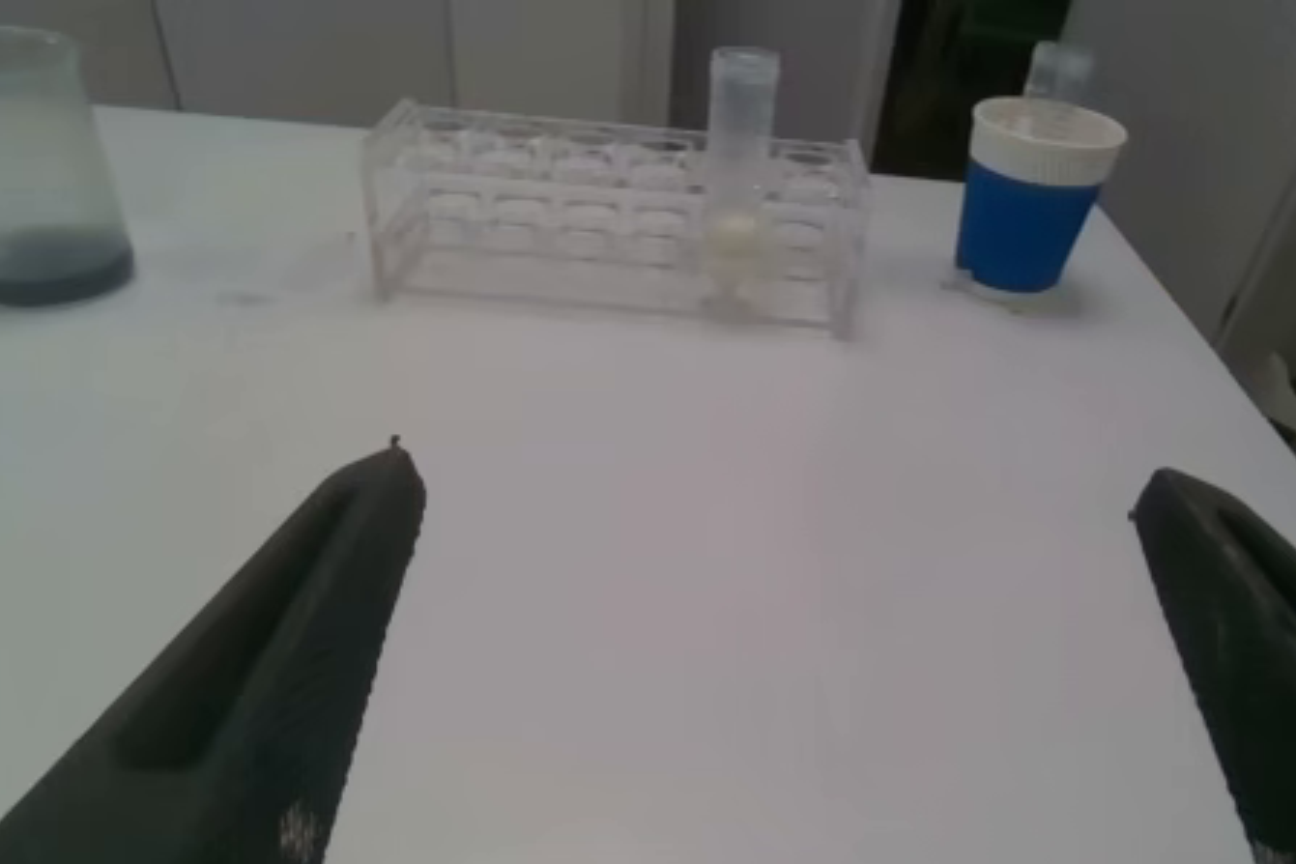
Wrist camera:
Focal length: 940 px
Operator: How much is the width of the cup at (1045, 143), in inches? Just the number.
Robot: 2.5
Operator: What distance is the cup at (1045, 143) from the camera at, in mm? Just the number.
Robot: 454
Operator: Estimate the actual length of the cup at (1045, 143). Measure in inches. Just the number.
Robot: 3.9
